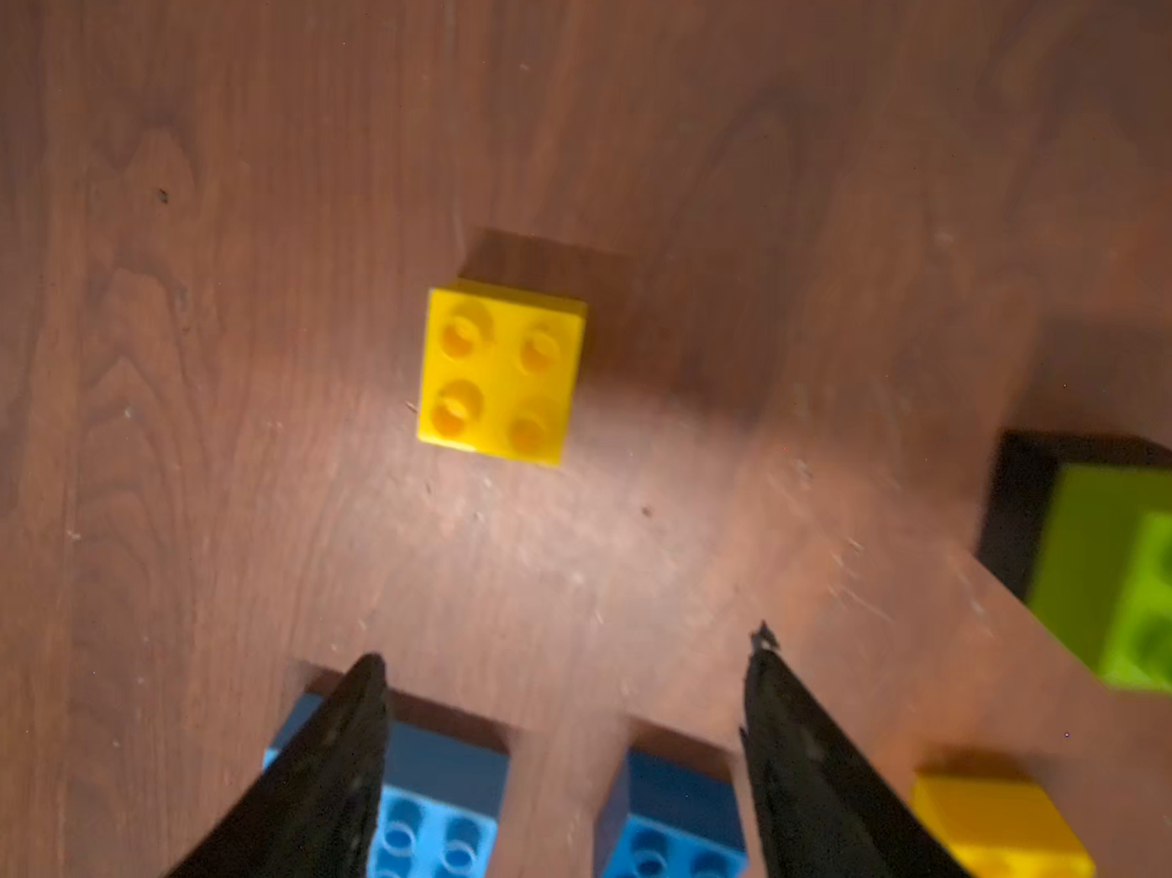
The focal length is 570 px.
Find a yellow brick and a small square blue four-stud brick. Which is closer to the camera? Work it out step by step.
Yellow brick: pixel (501, 335), depth ≈ 11.6 cm
Small square blue four-stud brick: pixel (669, 831), depth ≈ 14.3 cm
Comparison: 11.6 < 14.3
Answer: yellow brick
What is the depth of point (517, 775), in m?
0.166
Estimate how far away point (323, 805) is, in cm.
6.9
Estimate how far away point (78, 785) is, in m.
0.178
